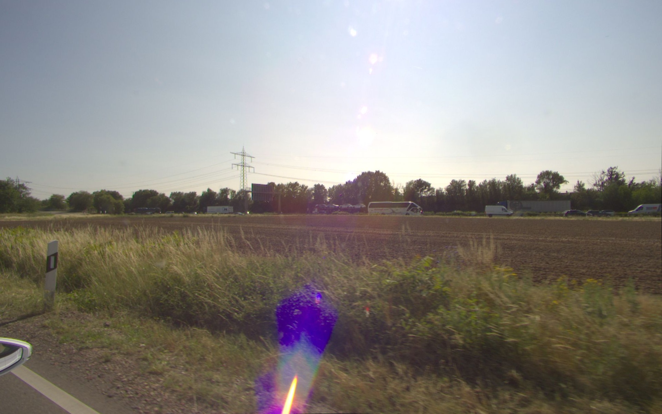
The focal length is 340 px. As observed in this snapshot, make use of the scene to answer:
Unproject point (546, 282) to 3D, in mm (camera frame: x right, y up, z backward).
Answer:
(4930, -1523, -7756)

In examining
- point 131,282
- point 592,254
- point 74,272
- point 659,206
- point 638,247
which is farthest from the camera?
point 659,206

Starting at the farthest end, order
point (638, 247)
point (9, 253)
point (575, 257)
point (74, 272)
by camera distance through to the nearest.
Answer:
point (638, 247) > point (575, 257) > point (9, 253) > point (74, 272)

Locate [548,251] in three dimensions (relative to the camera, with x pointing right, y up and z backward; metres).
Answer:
(8.92, -1.50, -13.93)

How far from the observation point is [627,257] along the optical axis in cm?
1227

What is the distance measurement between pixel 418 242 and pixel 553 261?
7.14m

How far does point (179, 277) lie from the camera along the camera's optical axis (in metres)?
6.35

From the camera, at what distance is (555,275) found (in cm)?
864

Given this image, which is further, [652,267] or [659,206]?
[659,206]

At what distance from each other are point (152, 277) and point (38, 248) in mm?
5965

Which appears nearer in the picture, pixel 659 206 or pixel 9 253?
pixel 9 253

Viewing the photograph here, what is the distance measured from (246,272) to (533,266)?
8.30m

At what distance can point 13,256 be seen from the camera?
10047 mm

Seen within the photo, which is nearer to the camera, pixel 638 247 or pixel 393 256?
pixel 393 256

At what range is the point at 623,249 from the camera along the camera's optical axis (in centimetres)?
1501

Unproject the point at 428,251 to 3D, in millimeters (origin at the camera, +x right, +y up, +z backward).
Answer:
(3962, -1481, -13768)

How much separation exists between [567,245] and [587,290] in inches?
446

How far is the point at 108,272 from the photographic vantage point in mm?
6767

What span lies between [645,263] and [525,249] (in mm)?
4001

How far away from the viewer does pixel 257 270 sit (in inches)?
249

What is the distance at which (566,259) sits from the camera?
11.6 meters

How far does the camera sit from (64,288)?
7.21 m

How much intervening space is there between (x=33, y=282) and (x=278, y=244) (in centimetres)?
911
